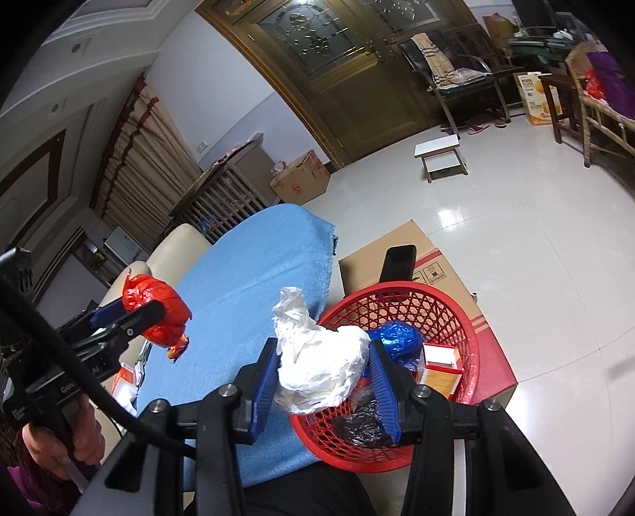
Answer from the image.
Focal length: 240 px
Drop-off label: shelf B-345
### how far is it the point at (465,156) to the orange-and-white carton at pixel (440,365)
It's about 65.5 inches.

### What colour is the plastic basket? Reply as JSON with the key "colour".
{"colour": "red"}

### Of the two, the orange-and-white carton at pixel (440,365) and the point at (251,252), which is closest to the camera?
Pretty sure it's the orange-and-white carton at pixel (440,365).

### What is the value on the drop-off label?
Shelf B-345

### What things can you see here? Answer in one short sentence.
I can see a basket, crumpled plastic bags, a phone, cardboard boxes, a blue cloth, chairs, a curtain and a door.

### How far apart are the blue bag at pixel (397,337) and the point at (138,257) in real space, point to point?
Best guess: 190.2 inches.

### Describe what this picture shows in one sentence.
A gripper holds a crumpled white bag over a basket of items in a tiled room, while a hand at the left holds another gripper with a red bag.

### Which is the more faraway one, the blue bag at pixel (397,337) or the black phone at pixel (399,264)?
The black phone is the farther one.

